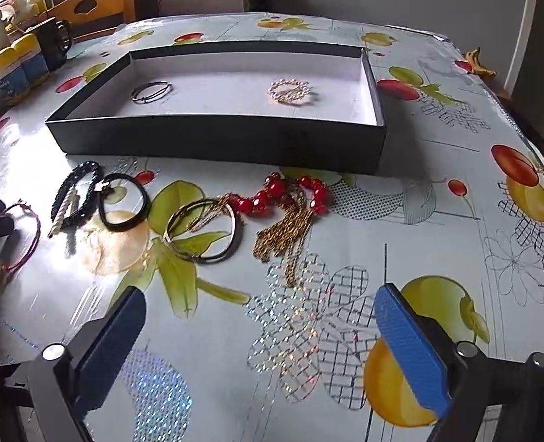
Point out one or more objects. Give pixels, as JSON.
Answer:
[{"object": "gold bangle", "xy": [203, 230]}, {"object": "bracelet", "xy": [30, 240]}, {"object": "red bead necklace", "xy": [290, 191]}]

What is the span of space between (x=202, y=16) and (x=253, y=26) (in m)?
0.17

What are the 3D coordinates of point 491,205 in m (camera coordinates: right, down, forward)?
(0.170, -0.010, 0.186)

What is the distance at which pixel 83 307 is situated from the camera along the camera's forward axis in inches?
5.80

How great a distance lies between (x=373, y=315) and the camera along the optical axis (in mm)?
144

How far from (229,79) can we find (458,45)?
4.614 feet

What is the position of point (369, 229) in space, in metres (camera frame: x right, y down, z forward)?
(0.060, 0.006, 0.179)

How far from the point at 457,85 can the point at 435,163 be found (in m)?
0.21

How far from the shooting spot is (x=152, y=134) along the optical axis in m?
0.21

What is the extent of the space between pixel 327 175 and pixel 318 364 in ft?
0.42

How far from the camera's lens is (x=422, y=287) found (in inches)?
5.96

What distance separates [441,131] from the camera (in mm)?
244

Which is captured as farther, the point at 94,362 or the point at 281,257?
the point at 281,257

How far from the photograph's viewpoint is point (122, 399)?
0.12 m

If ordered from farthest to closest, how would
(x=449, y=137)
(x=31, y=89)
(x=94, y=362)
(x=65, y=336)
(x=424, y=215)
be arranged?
(x=31, y=89) > (x=449, y=137) > (x=424, y=215) > (x=65, y=336) > (x=94, y=362)

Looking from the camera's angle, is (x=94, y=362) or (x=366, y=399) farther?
(x=366, y=399)

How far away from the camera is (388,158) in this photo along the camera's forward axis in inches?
8.66

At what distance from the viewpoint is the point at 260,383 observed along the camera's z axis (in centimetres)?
12.5
